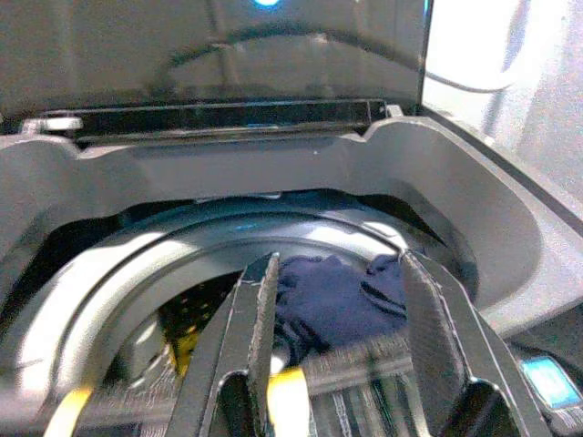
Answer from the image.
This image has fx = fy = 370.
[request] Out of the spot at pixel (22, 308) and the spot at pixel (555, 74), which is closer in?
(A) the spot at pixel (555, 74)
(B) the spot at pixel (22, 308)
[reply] B
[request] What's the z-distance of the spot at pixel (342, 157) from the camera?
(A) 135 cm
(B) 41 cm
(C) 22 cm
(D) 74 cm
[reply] B
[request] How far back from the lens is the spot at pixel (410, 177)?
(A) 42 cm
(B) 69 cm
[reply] A
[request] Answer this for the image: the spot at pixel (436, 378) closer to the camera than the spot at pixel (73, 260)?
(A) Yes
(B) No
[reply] A
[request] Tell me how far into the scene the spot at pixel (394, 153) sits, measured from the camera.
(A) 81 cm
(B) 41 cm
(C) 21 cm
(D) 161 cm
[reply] B
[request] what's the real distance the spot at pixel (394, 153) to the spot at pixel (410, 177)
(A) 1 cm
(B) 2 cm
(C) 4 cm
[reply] C
